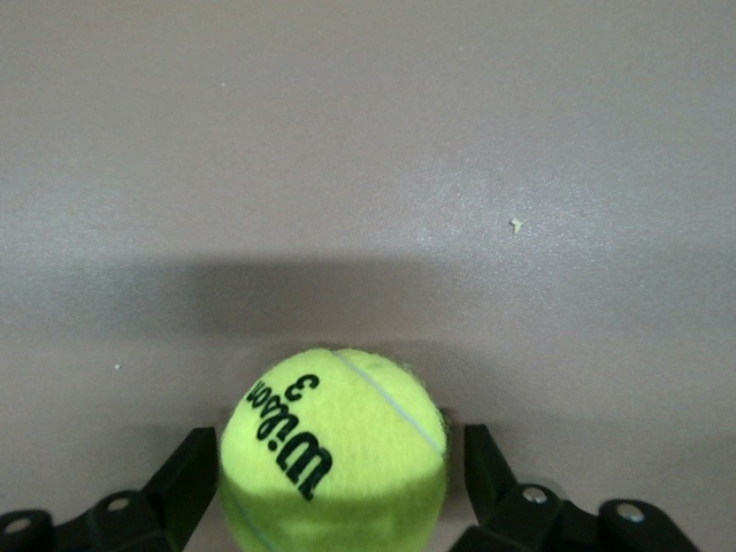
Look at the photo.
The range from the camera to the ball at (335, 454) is 11 cm.
